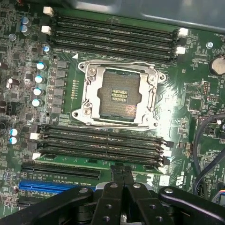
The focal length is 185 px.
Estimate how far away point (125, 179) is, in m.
0.123
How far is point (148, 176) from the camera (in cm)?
22.3
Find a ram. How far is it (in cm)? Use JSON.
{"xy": [100, 160], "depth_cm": 21.5}
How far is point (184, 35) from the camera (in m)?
0.203
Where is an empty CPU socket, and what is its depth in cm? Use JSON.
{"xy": [119, 96], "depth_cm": 21.4}
